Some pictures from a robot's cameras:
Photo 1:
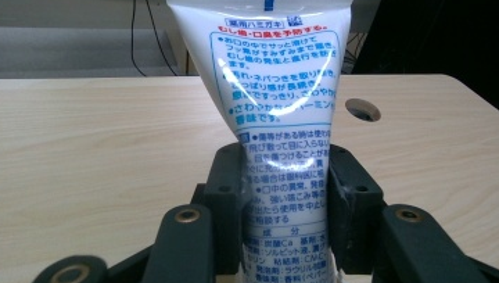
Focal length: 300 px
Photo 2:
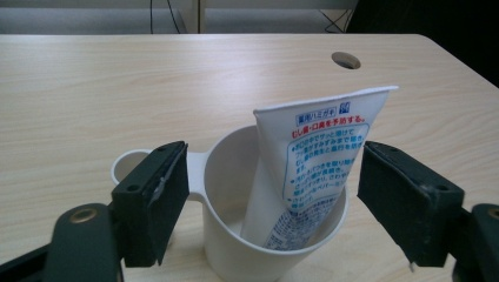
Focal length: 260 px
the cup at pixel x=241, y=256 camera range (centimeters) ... 12.2
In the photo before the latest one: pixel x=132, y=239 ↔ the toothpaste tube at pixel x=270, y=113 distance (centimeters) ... 18.3
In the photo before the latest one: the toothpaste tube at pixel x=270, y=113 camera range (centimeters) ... 8.6
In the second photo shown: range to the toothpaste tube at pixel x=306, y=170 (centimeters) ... 10.1
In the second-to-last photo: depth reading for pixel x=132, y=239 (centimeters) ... 22.1
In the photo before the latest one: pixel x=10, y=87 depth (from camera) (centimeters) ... 31.4
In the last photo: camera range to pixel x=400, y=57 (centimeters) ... 44.6
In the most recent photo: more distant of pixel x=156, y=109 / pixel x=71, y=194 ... pixel x=156, y=109
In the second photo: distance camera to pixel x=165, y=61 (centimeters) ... 33.6
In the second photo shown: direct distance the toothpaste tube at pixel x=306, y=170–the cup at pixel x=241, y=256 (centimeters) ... 5.5
